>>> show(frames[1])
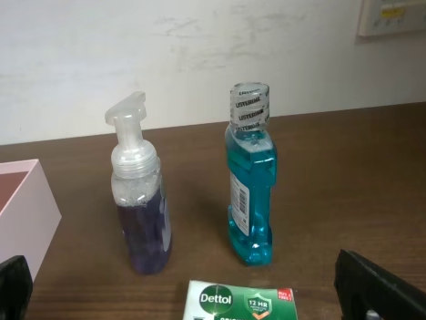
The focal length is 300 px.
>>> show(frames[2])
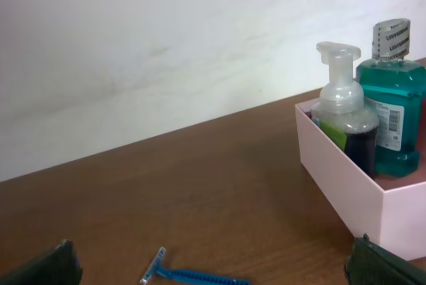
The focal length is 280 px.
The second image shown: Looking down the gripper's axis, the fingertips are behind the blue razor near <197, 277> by 0.131 meters.
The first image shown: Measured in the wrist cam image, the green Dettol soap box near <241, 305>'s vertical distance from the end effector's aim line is 0.127 meters down.
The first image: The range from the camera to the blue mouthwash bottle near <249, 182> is 0.244 meters.
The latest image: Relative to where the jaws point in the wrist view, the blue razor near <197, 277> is 0.166 meters down.
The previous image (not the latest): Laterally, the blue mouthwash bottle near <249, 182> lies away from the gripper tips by 0.063 meters to the right.
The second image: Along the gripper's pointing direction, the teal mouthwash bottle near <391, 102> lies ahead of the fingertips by 0.206 meters.
